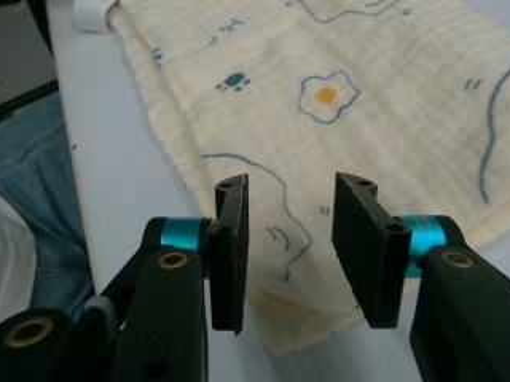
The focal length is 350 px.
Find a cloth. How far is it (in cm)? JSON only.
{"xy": [391, 91], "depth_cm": 15.4}
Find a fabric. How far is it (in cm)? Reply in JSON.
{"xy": [21, 161], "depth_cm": 30.2}
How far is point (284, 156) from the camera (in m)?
0.15
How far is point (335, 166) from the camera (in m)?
0.14
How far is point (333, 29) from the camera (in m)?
0.18
